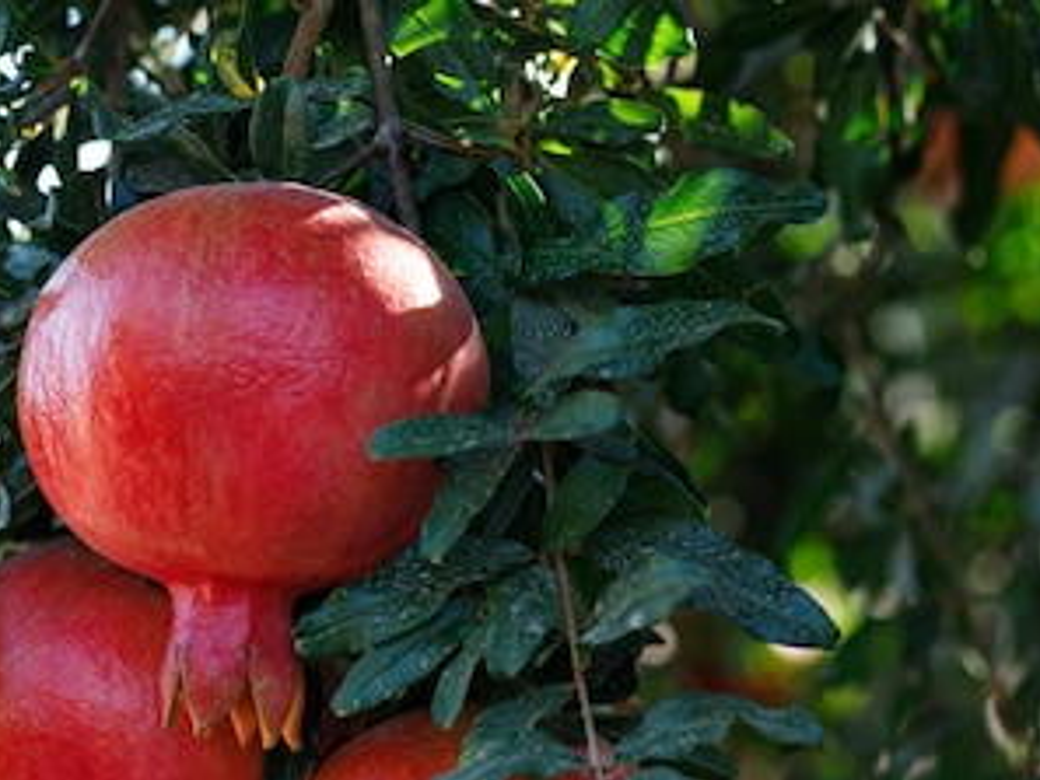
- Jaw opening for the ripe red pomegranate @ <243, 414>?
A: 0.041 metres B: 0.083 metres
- B
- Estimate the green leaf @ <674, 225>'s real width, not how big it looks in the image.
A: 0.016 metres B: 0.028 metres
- A
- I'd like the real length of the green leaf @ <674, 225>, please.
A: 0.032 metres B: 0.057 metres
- B
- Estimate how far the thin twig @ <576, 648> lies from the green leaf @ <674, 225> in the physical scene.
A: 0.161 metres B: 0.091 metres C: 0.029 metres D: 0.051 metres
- B
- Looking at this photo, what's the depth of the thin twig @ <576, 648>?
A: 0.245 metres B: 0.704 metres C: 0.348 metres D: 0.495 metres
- B
